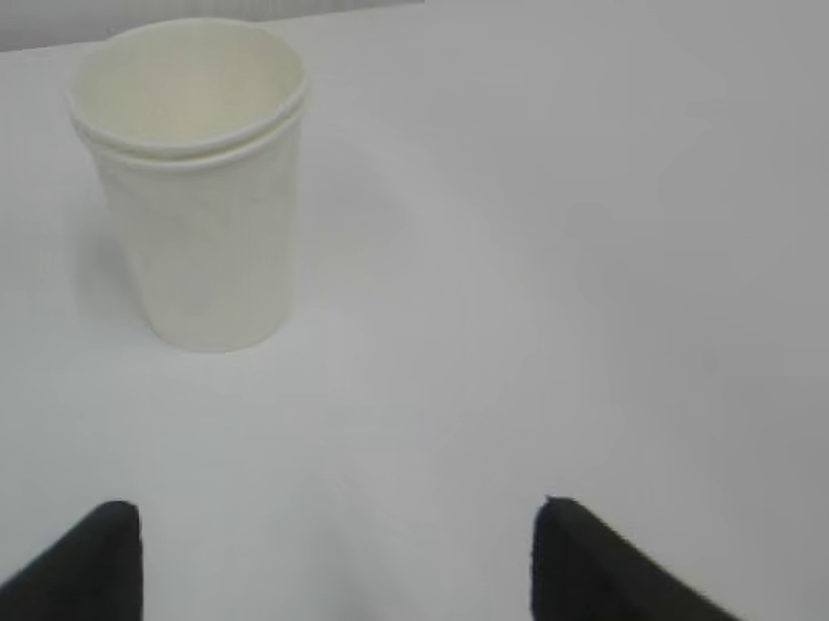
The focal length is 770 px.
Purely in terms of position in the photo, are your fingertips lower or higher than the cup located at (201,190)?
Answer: lower
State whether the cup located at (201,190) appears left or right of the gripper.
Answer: left
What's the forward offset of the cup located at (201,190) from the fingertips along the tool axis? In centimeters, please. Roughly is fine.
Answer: ~11 centimeters
